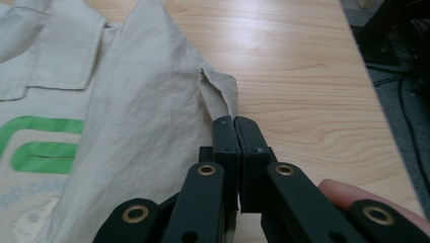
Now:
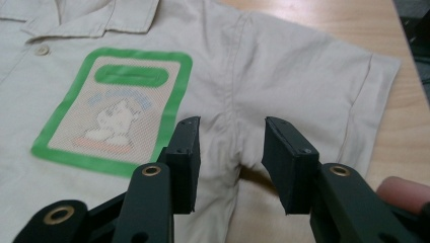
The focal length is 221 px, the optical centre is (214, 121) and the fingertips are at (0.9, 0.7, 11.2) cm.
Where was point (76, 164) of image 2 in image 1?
out of view
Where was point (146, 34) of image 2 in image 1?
[84, 91]
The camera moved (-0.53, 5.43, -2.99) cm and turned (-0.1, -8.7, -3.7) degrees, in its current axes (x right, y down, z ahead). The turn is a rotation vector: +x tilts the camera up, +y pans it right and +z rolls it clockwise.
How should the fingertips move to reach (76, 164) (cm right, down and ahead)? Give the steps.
Same point in image 1: out of view, so can't triangulate
Depth ≈ 13.3 cm
Right of the camera = (x - centre x) · depth / focal length = (76 - 214) · 13.3 / 221 = -8.3 cm
Down from the camera = (y - centre y) · depth / focal length = (164 - 121) · 13.3 / 221 = 2.6 cm
From the fingertips = (right, down, depth) - fingertips = (-8.3, 2.6, 13.3) - (0.9, 0.7, 11.2) = (-9.2, 1.9, 2.1) cm
Is that point where the fingertips would close? no
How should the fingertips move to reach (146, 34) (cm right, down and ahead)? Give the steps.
Same point in image 1: (84, 91)
Lens distortion: small
Without the rotation = (84, 91) rotated by (0.1, 8.7, 3.7) degrees = (128, 86)
Parallax in y = 86 - 34 = 52 px
Pixels from centre = 86 - 121 = -35 px
Depth = (focal length · move down - pixels from centre · move ahead) / parallax = (221 · 5.43 - (-35) · (-2.99)) / 52 = (1200.03 - 104.65) / 52 = 1095.38 / 52 = 21.1 cm
Right of the camera = (x - centre x) · depth / focal length = (146 - 214) · 21.1 / 221 = -6.5 cm
Down from the camera = (y - centre y) · depth / focal length = (34 - 121) · 21.1 / 221 = -8.3 cm
From the fingertips = (right, down, depth) - fingertips = (-6.5, -8.3, 21.1) - (0.9, 0.7, 11.2) = (-7.4, -9.0, 9.9) cm
Is that point where the fingertips would close? no
